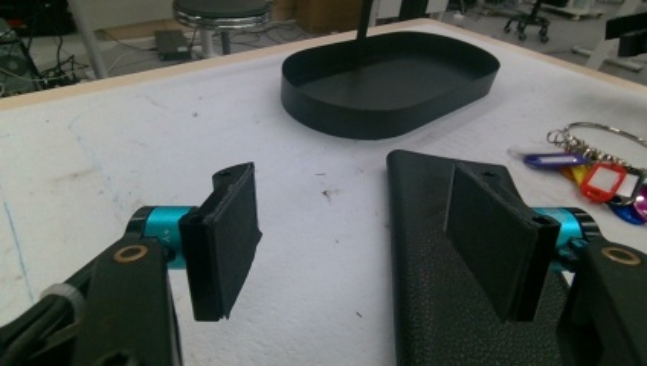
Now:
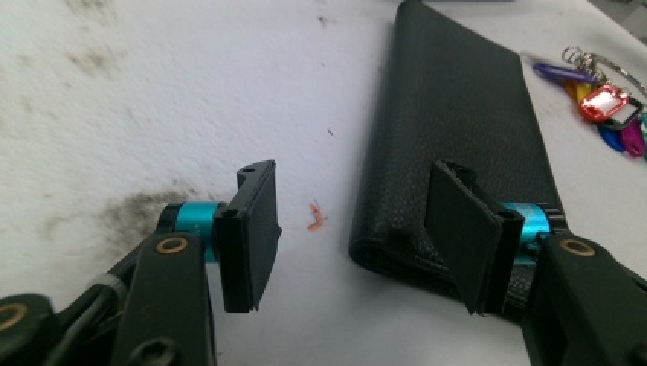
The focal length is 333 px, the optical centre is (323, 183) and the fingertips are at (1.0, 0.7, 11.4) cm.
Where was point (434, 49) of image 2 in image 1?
[428, 188]
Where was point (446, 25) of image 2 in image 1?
[433, 162]
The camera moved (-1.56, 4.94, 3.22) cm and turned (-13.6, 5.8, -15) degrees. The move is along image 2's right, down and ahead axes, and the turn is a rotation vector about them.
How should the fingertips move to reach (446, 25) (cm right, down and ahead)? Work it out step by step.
In image 1: (433, 162)
Lens distortion: small
Without the rotation = (433, 162) rotated by (13.6, -5.8, 15) degrees = (412, 108)
Shift in y = 108 - 25 = 83 px
Pixels from centre = 108 - 183 = -75 px
Depth = (focal length * move down - pixels from centre * move ahead) / shift = (333 * 4.94 - (-75) * 3.22) / 83 = (1645.02 - (-241.5)) / 83 = 1886.52 / 83 = 22.7 cm
Right of the camera = (x - centre x) * depth / focal length = (446 - 323) * 22.7 / 333 = 8.4 cm
Down from the camera = (y - centre y) * depth / focal length = (25 - 183) * 22.7 / 333 = -10.8 cm
Offset = (right, down, depth) - fingertips = (8.4, -10.8, 22.7) - (1.0, 0.7, 11.4) = (7.4, -11.5, 11.3) cm
Between the fingers? no
